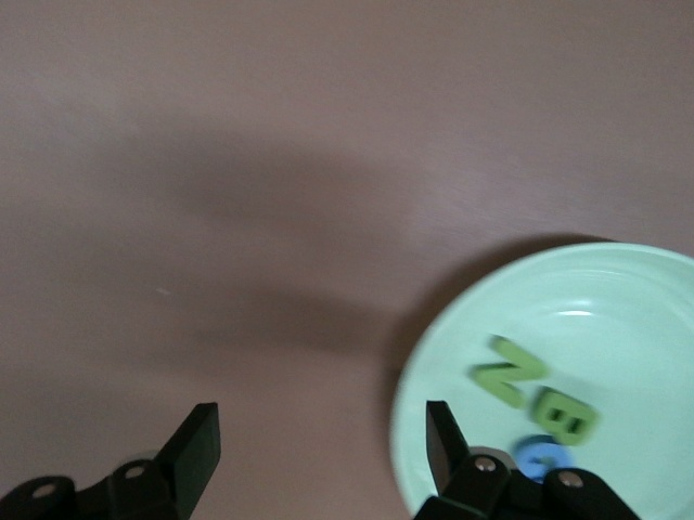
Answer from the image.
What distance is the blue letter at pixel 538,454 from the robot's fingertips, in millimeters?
It measures 140 millimeters.
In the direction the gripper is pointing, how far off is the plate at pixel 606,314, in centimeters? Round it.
6 centimeters more.
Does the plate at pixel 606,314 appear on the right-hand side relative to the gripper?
yes
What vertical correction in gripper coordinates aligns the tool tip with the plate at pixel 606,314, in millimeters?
Move the gripper 25 millimeters up.
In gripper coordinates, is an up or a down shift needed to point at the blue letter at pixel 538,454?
The gripper should go down.
